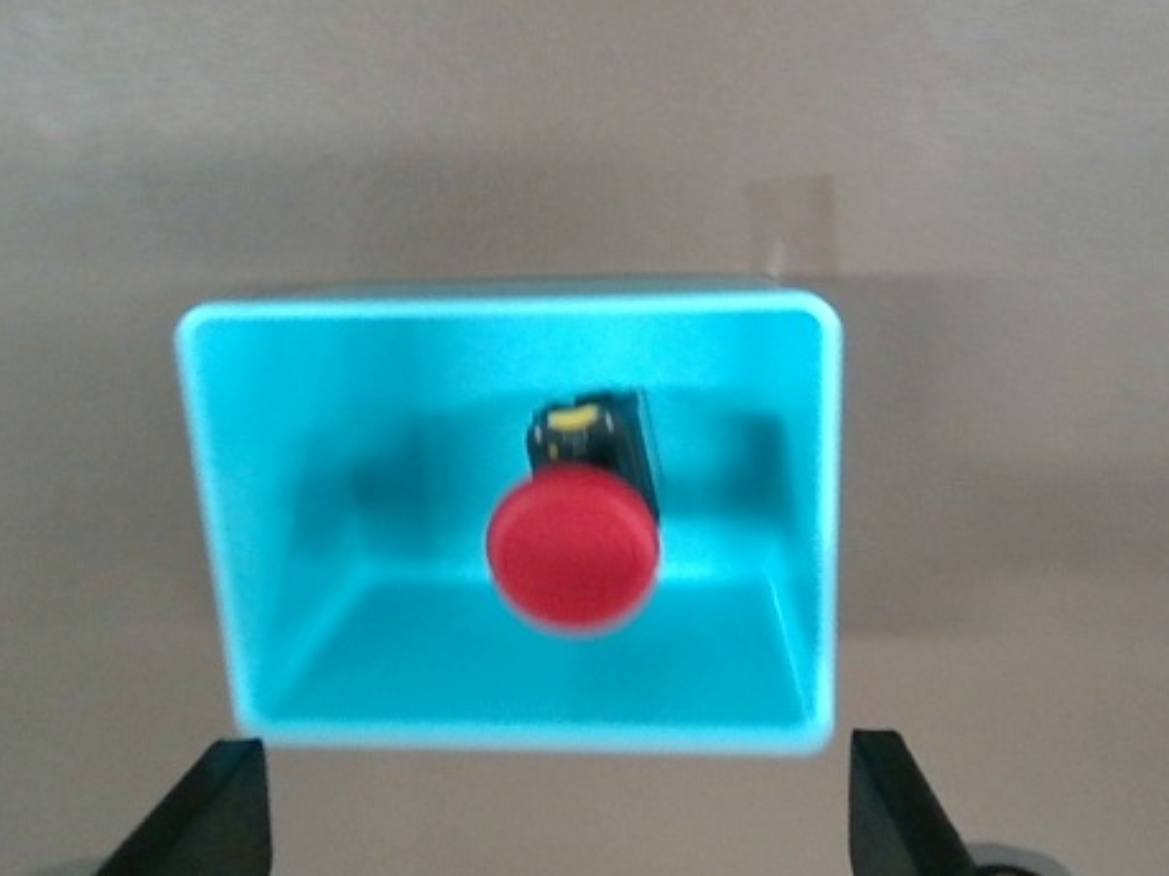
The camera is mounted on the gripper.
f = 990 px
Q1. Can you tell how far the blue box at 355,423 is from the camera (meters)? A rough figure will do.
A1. The blue box at 355,423 sits about 0.29 meters away.

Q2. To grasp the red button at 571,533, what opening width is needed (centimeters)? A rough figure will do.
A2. My estimate is 4 centimeters.

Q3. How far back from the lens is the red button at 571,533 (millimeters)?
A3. It's roughly 211 millimeters from the lens.

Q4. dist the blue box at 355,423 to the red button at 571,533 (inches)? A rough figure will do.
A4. approx 4 inches

